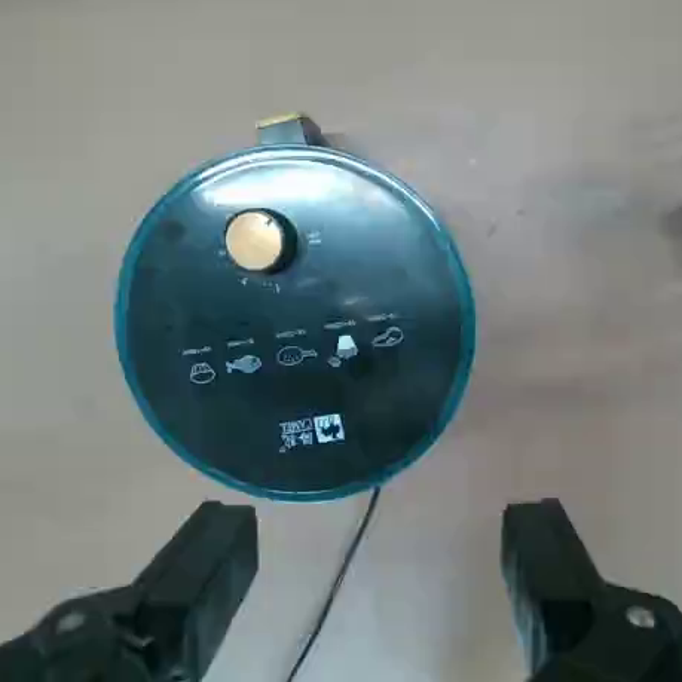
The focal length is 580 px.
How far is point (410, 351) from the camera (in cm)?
33.1
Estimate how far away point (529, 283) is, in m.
0.583
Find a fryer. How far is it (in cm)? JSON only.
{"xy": [296, 323], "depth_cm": 32.9}
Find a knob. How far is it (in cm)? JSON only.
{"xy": [254, 241], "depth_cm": 30.2}
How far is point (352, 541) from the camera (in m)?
0.633
